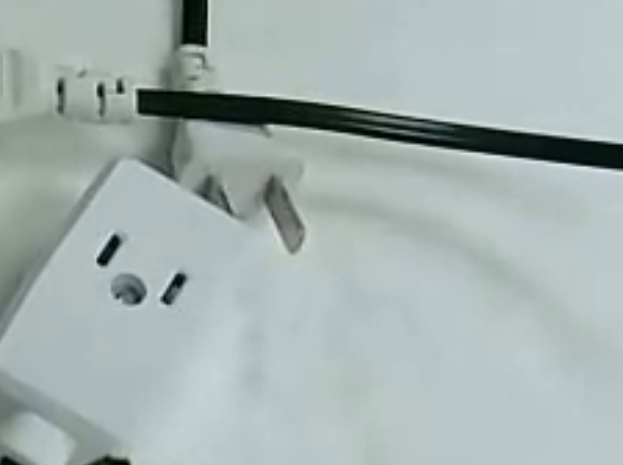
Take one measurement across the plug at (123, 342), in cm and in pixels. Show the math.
True span ≈ 3.1 cm
Endpoints: (27, 282), (184, 380)
Apparent span = √((184 − 27)² + (380 − 282)²) = 185 px
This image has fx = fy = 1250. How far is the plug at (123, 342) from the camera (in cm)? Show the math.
Distance from the camera = focal length × true span / apparent span = 1250 × 3.1 / 185 = 20.9 cm
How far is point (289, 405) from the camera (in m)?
0.232
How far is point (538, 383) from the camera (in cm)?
25.1
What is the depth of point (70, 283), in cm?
21.3
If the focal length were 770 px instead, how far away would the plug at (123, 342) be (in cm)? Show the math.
Distance from the camera = focal length × true span / apparent span = 770 × 3.1 / 185 = 12.9 cm
